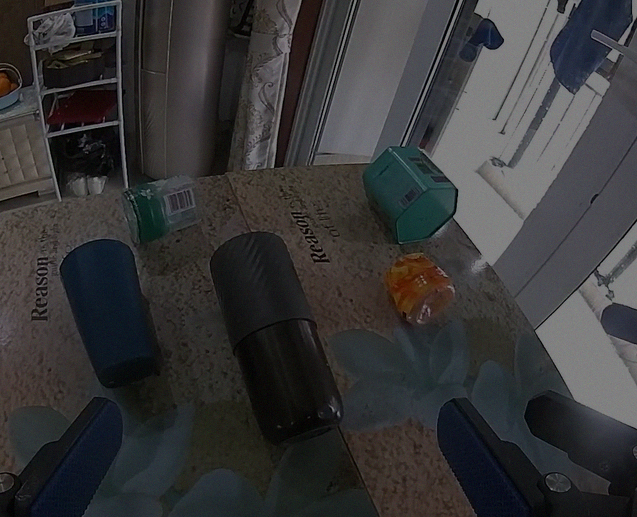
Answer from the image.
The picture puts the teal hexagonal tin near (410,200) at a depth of 0.447 meters.
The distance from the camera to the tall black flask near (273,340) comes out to 0.285 meters.
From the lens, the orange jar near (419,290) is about 0.379 meters away.
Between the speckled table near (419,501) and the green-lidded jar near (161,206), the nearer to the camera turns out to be the speckled table.
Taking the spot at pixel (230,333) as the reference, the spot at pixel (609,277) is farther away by 1.455 meters.
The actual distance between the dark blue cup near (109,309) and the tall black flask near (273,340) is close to 0.137 meters.
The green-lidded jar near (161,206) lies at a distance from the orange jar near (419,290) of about 0.279 meters.
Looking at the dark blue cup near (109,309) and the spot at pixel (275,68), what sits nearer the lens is the dark blue cup near (109,309).
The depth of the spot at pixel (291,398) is 0.265 meters.
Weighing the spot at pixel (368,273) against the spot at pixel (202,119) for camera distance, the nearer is the spot at pixel (368,273).
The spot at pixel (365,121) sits 1.703 meters from the camera.
